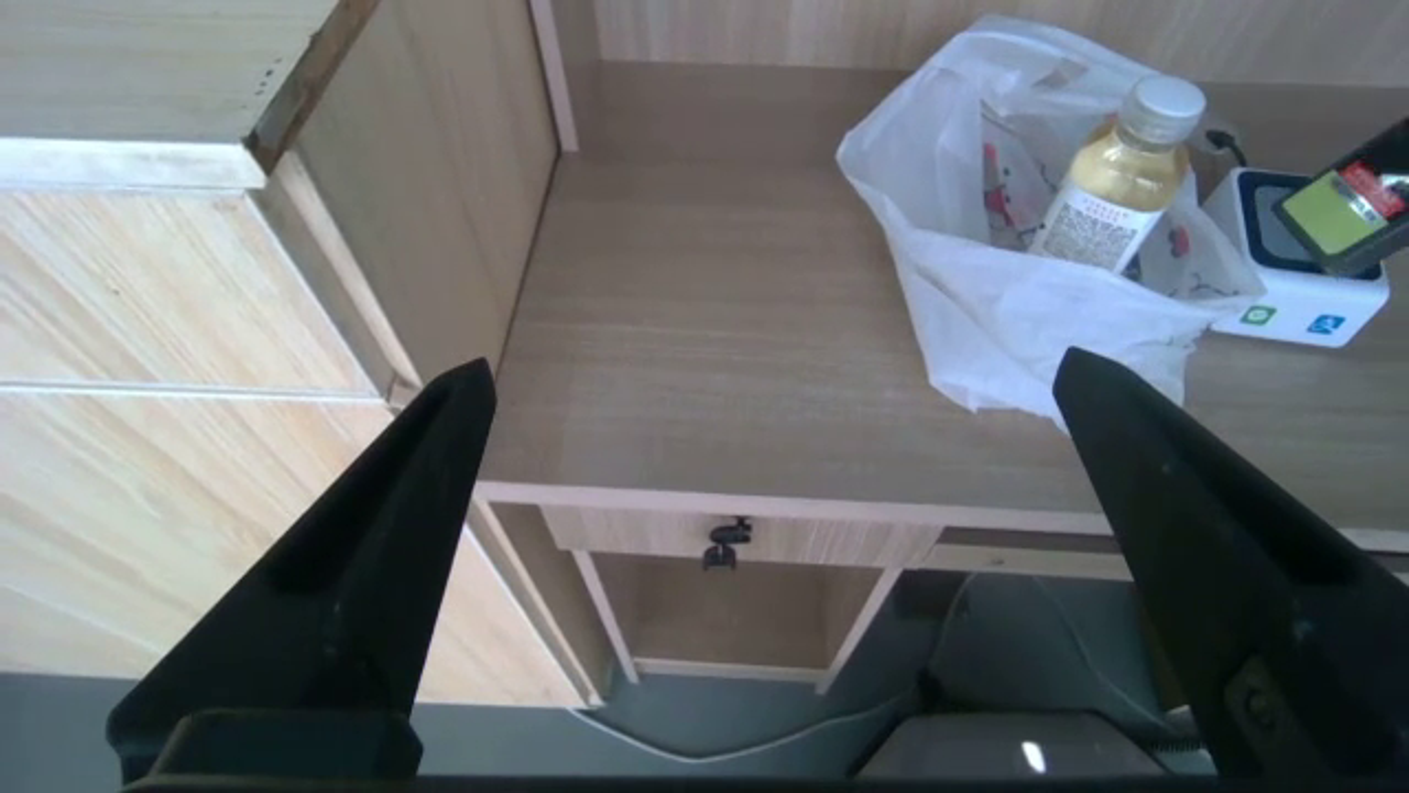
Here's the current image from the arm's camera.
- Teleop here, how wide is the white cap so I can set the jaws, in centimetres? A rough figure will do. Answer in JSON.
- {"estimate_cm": 4}
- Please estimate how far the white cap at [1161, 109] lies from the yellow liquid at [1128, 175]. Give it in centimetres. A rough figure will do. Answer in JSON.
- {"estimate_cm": 4}
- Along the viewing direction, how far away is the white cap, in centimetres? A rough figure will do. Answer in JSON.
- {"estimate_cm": 38}
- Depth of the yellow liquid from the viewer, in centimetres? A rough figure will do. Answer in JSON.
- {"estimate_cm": 41}
